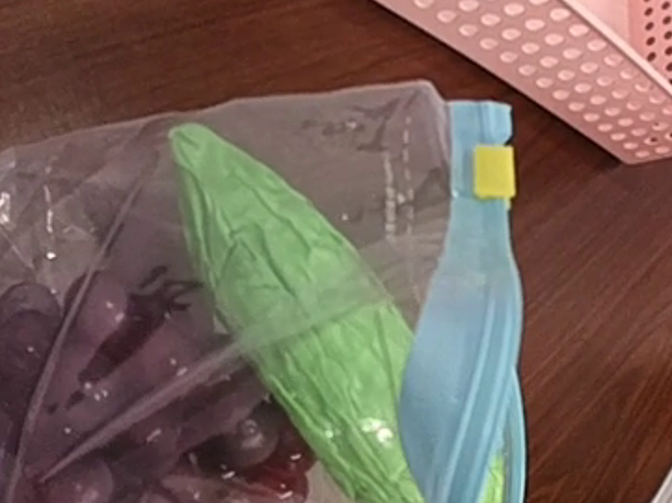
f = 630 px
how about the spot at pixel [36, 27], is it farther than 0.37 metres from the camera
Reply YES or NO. NO
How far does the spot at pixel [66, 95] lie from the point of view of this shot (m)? 0.210 metres
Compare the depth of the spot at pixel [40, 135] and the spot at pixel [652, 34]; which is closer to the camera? the spot at pixel [40, 135]
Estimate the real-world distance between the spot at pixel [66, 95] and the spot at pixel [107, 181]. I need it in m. 0.035 metres
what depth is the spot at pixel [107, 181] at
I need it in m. 0.223 metres
